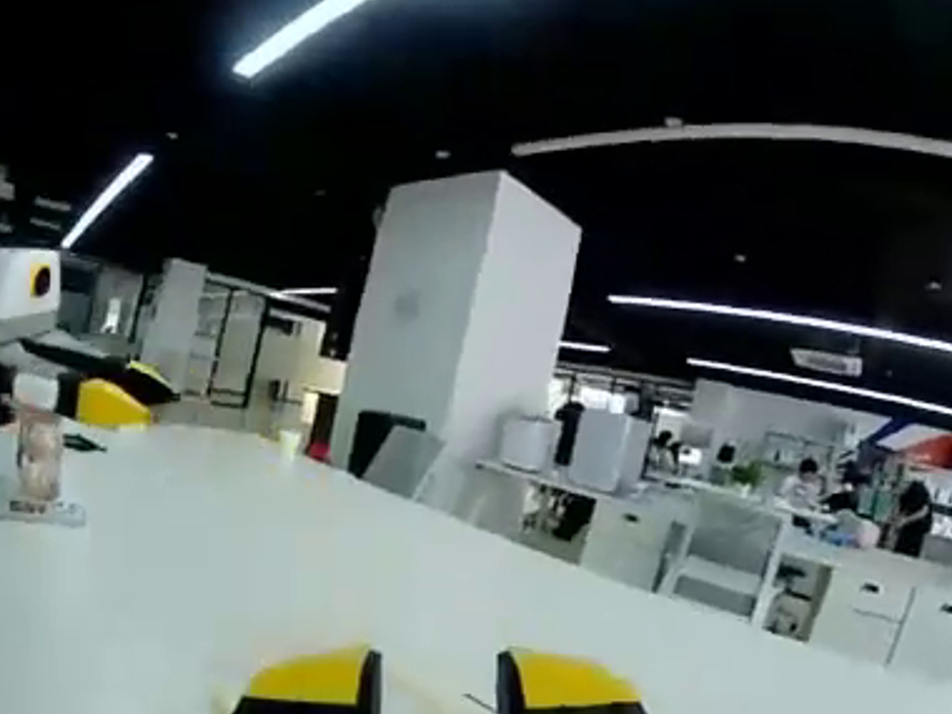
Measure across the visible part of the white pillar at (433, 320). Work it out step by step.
Real size ≈ 143.6 cm
Endpoints: (362, 305), (556, 347)
Size in the image = √((556 - 362)² + (347 - 305)²) = 198 px
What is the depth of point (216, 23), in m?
2.11
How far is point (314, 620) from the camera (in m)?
0.60
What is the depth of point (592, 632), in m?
0.73
